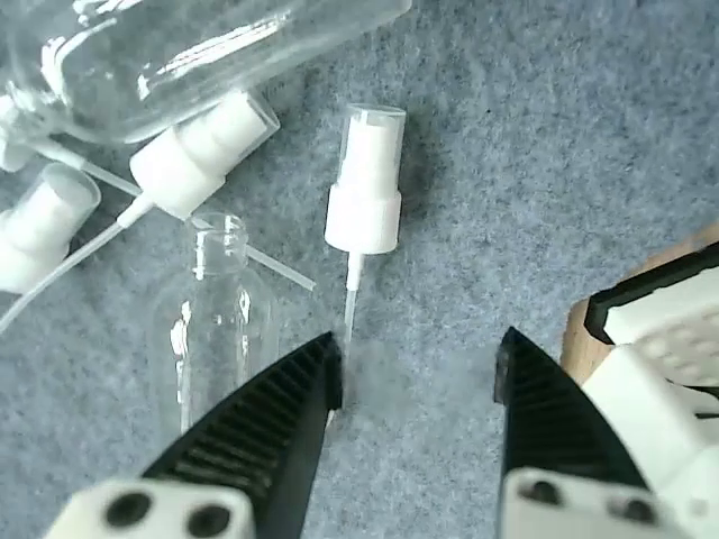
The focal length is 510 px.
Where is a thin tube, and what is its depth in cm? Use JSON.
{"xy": [106, 236], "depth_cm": 17.3}
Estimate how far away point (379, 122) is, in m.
0.142
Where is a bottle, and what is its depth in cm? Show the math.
Pixel: (214, 328)
Edge pixels: (149, 329), (276, 329)
Apparent size = 276 - 149 = 127 px
Real size ≈ 4.8 cm
Distance = focal length * real size / apparent size = 510 * 4.8 / 127 = 19.3 cm
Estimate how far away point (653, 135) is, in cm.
15.6
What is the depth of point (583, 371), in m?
0.193
